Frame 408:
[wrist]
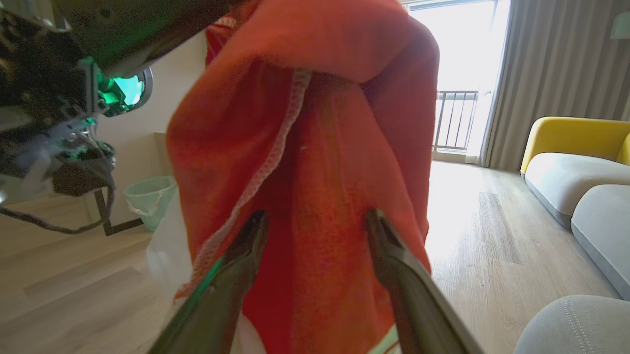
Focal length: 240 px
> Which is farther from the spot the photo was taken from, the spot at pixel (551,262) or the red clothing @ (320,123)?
I'd go with the spot at pixel (551,262).
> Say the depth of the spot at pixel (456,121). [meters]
Maybe 3.18 meters.
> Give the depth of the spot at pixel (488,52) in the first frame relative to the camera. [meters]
Estimated at 2.82 meters.
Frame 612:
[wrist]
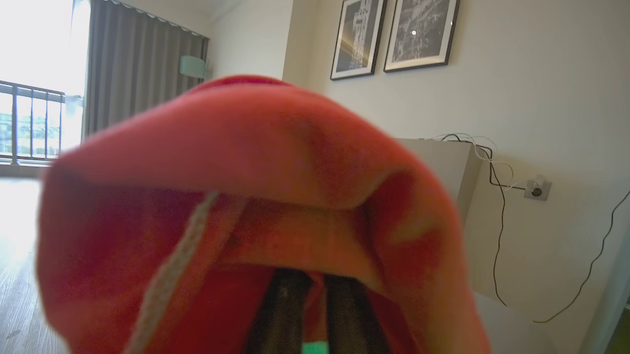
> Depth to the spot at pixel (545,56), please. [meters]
Looks like 1.01 meters.
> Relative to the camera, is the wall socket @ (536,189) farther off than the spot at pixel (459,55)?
nope
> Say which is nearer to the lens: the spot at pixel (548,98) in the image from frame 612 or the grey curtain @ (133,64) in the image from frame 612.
Going with the spot at pixel (548,98) in the image from frame 612.
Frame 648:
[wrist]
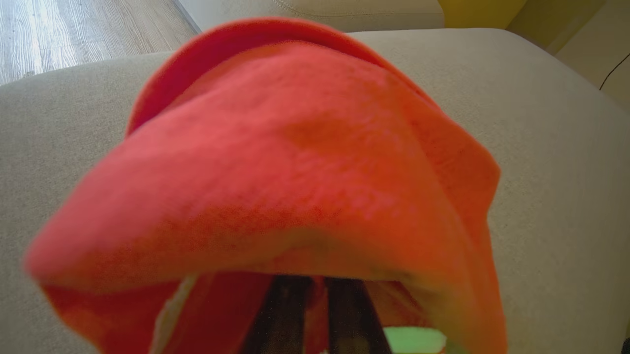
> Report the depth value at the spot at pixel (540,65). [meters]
Depth: 0.47 meters.
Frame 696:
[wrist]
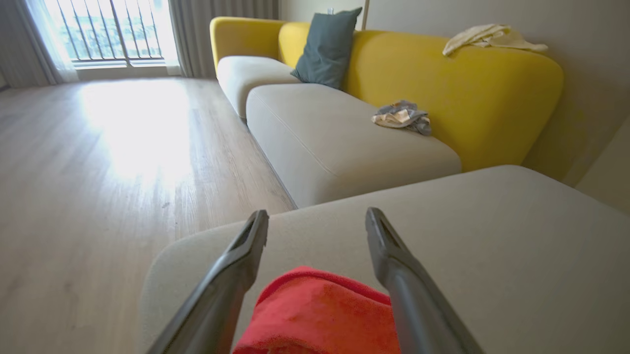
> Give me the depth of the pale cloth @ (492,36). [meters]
It's about 0.79 meters away.
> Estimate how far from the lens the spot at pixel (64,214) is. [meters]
Its depth is about 0.91 meters.
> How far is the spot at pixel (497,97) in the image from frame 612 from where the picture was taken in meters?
Roughly 1.14 meters from the viewpoint.
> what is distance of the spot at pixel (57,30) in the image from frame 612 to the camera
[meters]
Close to 2.31 meters.
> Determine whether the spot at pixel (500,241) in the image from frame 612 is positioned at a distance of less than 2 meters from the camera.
yep
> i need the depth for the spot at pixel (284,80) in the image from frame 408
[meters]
Maybe 0.09 meters.
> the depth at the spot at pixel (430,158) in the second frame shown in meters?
About 1.05 meters from the camera.
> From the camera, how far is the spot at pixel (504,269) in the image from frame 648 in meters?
Around 0.18 meters.
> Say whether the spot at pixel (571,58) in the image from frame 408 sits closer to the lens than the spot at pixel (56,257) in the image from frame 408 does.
nope
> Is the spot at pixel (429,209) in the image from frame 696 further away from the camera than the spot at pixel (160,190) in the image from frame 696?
nope
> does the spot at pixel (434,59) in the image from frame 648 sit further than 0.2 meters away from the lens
yep
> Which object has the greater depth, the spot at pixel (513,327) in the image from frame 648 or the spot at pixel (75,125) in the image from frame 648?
The spot at pixel (75,125) in the image from frame 648 is further away.
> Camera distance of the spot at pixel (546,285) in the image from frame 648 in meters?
0.18 meters, roughly.
